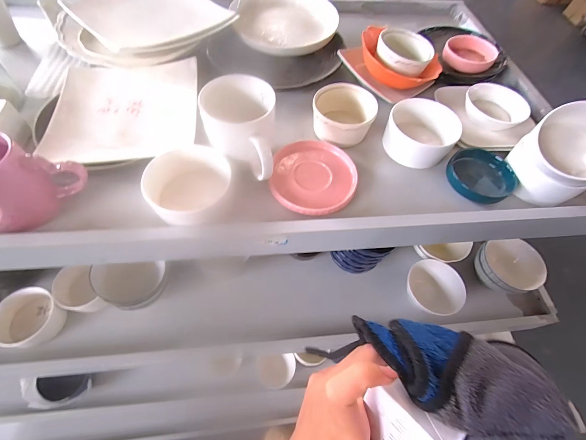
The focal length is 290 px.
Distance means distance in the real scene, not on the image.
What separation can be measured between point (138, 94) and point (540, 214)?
0.600m

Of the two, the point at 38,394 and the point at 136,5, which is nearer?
the point at 136,5

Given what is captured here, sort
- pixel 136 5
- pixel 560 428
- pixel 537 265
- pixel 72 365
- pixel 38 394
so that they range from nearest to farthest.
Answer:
pixel 560 428, pixel 136 5, pixel 537 265, pixel 38 394, pixel 72 365

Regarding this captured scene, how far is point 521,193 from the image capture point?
416mm

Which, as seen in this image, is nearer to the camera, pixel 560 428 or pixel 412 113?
pixel 560 428

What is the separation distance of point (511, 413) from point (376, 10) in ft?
2.703

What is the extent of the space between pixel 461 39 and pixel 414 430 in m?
0.685

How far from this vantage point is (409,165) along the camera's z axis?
1.411 feet

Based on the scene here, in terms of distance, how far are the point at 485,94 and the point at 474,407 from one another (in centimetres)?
50.6

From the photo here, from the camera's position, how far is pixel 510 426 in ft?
0.535

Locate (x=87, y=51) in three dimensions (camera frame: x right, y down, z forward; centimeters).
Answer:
(-33.7, -27.5, 47.5)

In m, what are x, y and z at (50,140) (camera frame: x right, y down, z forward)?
(-0.319, -0.104, 0.381)

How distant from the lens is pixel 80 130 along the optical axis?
1.312 feet

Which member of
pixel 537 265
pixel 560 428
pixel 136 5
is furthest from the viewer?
pixel 537 265

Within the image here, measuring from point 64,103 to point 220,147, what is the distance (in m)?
0.270

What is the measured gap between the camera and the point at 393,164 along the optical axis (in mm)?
443

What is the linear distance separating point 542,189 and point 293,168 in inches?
13.38

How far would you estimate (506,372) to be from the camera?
183 mm

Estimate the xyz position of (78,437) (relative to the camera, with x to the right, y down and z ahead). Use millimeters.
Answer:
(-897, 907, 1211)

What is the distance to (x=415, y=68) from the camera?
0.479m

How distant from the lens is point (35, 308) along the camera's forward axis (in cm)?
56.8

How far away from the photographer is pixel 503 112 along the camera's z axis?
0.492m

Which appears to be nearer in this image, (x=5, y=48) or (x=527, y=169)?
(x=527, y=169)
